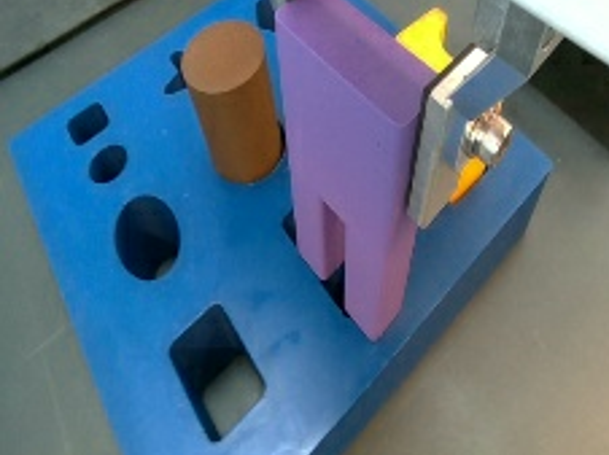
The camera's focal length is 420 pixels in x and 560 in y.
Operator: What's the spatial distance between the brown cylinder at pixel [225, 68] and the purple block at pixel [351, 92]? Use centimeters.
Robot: 10.0
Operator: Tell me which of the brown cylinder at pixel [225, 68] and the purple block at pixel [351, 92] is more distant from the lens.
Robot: brown cylinder
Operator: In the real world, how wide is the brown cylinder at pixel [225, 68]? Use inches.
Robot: 1.3
